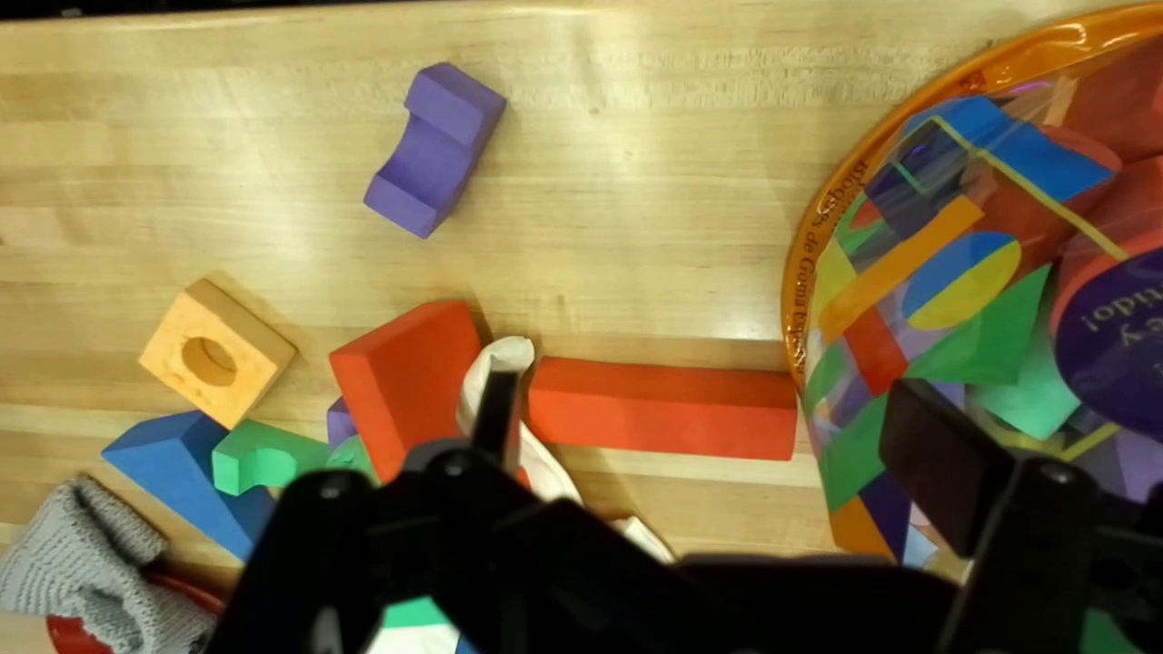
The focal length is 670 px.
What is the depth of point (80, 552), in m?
0.546
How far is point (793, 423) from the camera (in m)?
0.366
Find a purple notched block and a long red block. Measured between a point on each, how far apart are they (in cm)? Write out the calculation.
Purple notched block: pixel (435, 149), depth ≈ 33.9 cm
Long red block: pixel (663, 409), depth ≈ 37.1 cm
Difference in the image plane ≈ 18.1 cm
Depth difference = 37.1 - 33.9 = 3.2 cm
Straight-line distance = sqrt(difference in the image plane^2 + depth difference^2) = sqrt(18.1^2 + 3.2^2) = 18.4 cm
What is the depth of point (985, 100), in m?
0.268
